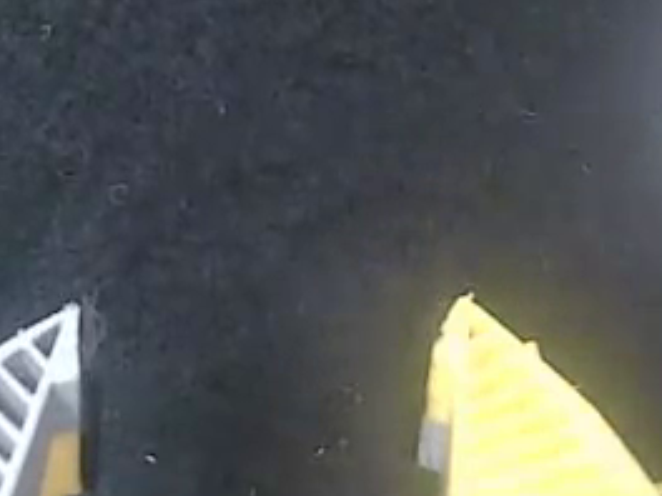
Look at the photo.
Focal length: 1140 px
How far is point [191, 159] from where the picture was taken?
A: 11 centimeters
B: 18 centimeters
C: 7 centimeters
B
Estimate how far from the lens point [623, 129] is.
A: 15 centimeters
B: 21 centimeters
B
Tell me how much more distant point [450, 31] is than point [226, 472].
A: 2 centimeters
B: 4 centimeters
B
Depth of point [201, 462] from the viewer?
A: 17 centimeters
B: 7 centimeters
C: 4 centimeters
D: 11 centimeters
A
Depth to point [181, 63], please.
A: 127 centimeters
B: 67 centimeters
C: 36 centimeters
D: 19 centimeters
D
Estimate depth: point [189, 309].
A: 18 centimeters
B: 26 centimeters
A
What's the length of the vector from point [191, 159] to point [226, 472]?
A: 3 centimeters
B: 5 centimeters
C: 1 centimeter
B
